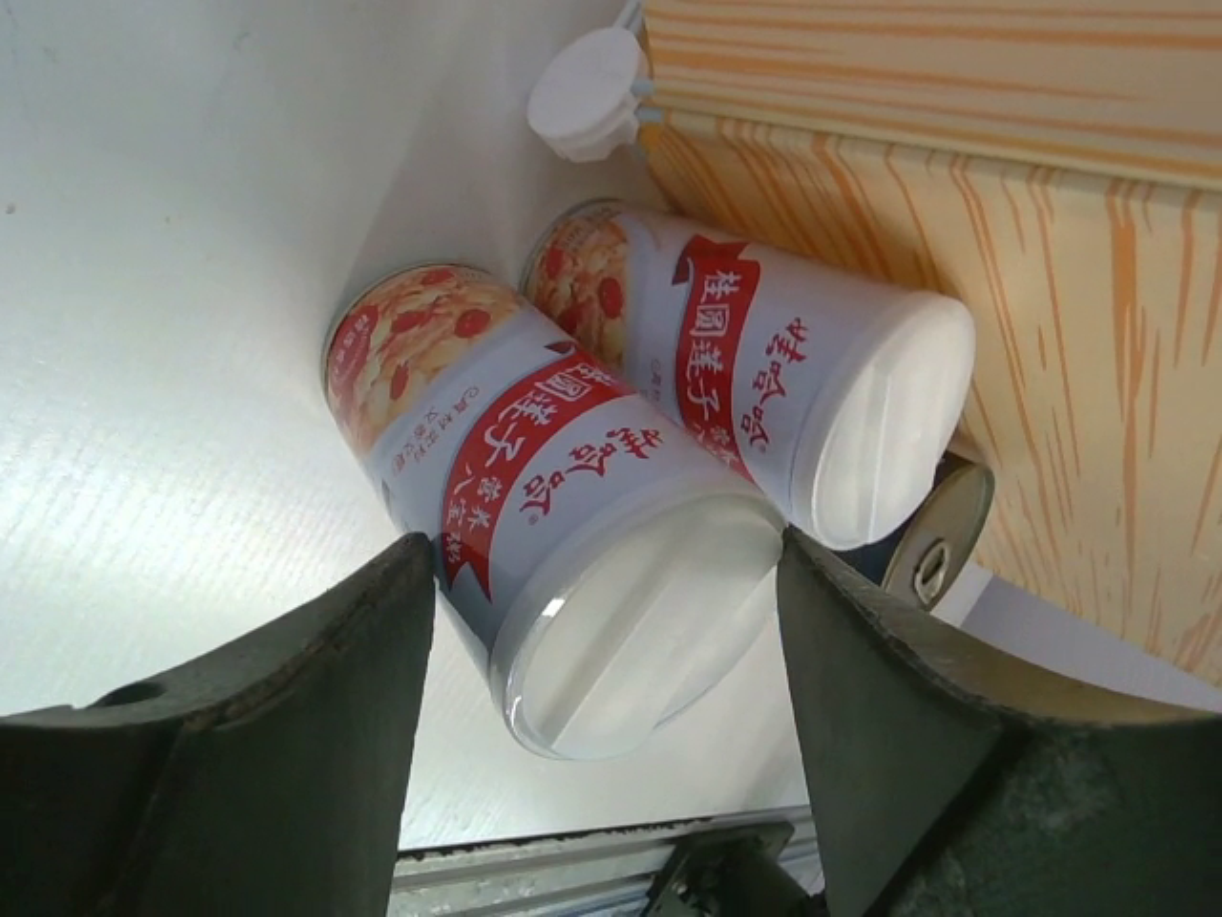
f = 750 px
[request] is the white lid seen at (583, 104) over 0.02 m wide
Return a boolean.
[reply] True
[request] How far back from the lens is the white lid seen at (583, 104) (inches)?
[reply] 7.8 in.
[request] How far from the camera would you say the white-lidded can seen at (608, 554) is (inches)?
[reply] 4.8 in.
